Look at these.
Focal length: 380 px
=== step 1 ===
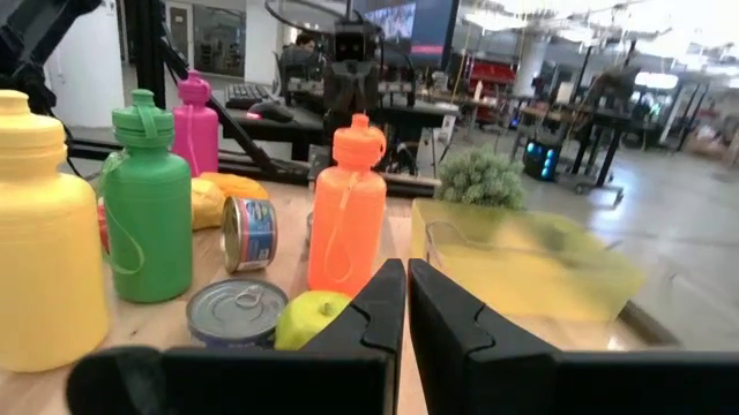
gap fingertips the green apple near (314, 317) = 193 mm
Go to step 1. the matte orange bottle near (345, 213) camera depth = 345 mm
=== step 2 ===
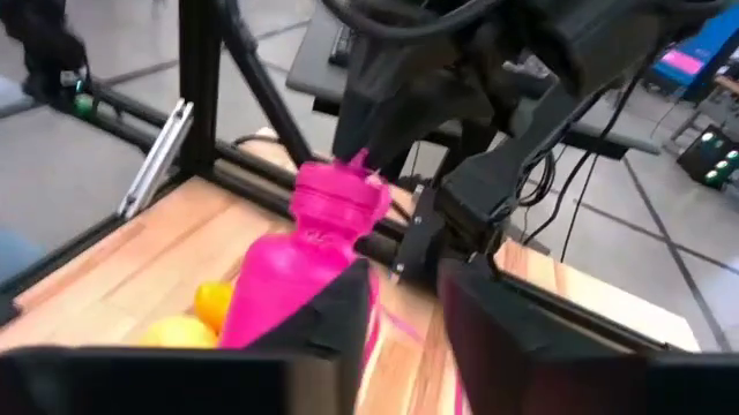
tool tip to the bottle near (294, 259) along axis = 56 mm
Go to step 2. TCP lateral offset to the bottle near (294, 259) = left: 45 mm
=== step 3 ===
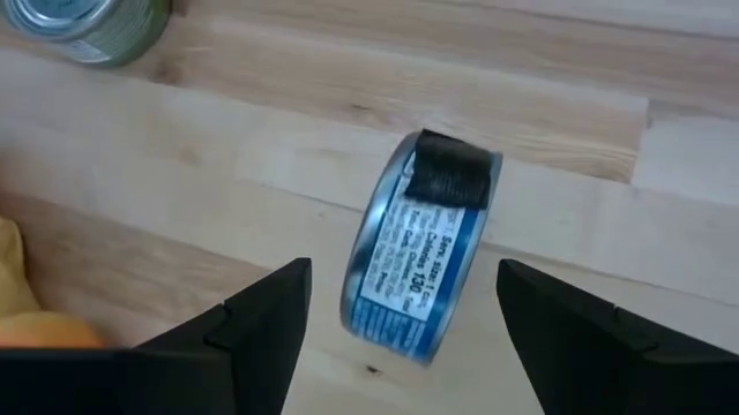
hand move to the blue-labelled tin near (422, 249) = right: 4 mm; up: 7 mm; forward: 1 mm
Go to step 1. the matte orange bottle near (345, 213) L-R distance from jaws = left: 33 mm
